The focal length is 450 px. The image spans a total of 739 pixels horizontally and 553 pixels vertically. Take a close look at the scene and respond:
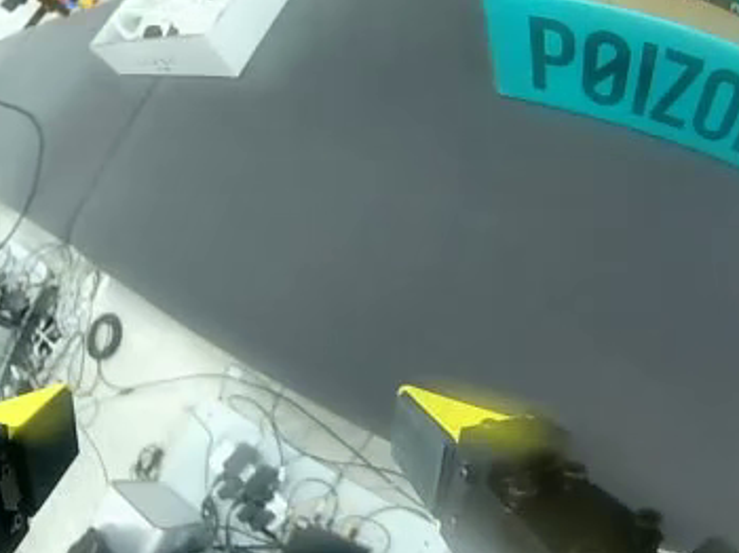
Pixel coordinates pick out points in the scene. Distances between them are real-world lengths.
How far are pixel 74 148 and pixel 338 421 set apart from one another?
89.6 centimetres

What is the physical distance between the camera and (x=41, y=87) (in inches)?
36.43

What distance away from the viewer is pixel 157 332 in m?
1.464

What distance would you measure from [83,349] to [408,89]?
1.659m

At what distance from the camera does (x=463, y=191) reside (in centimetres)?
47.1

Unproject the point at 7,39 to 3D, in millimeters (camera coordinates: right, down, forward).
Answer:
(-1627, -1124, 1348)

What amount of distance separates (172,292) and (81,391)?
1354 mm

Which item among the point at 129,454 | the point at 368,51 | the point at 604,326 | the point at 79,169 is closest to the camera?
the point at 604,326

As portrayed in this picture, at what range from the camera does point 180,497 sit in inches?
42.93

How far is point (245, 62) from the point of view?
2.106 ft

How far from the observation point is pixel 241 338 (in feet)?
1.600

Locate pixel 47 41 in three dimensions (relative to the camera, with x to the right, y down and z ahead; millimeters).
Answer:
(-1051, -810, 1066)

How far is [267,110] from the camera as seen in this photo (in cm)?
59.3

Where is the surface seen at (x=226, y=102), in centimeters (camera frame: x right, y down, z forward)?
(-21.2, -27.1, 62.7)

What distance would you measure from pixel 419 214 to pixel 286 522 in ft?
2.943

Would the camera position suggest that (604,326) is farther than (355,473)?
No

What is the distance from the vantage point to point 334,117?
1.817 ft

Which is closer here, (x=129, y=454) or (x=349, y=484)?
(x=349, y=484)

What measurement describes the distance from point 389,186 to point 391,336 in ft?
0.552

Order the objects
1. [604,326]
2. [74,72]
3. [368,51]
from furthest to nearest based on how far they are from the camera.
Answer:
1. [74,72]
2. [368,51]
3. [604,326]

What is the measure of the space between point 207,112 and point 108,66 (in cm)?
43.9

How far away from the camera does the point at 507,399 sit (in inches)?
15.45

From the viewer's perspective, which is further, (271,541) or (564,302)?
(271,541)
